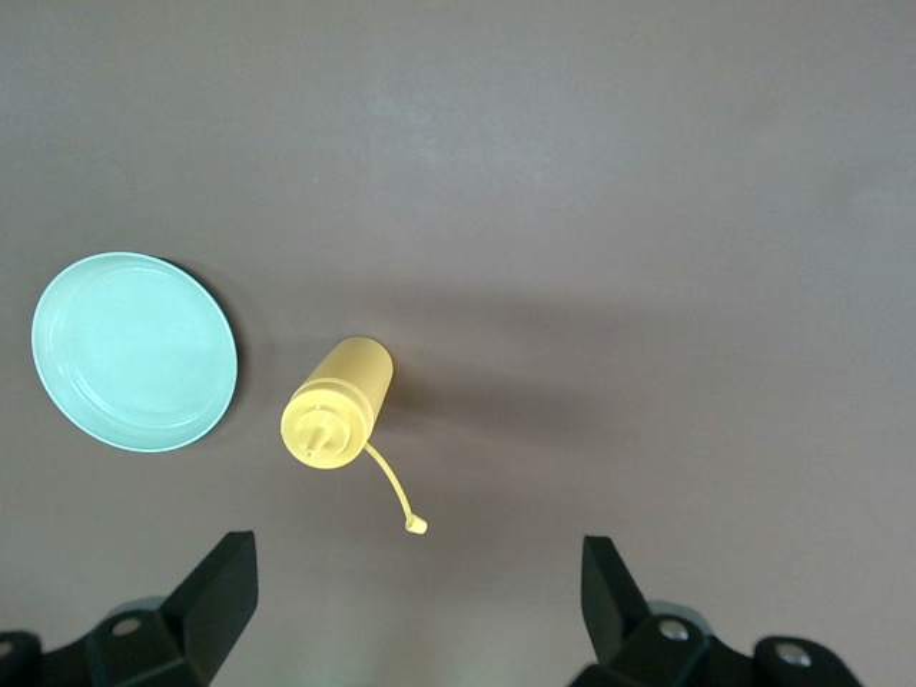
required lateral move for the yellow squeeze bottle at (332, 411) ... left
fingers to the yellow squeeze bottle at (332, 411) forward along the tool axis ... 9 inches
